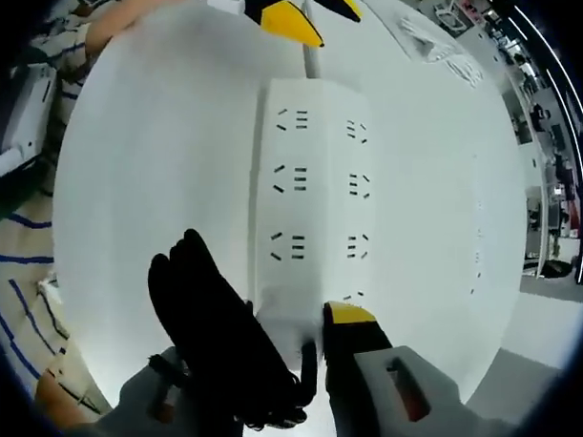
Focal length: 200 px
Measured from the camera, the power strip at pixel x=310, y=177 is 13.2 cm away.
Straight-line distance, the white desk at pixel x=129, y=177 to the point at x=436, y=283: 35.0 cm.
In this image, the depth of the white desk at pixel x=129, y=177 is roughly 13.1 cm.
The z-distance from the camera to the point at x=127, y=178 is 13.1 cm.
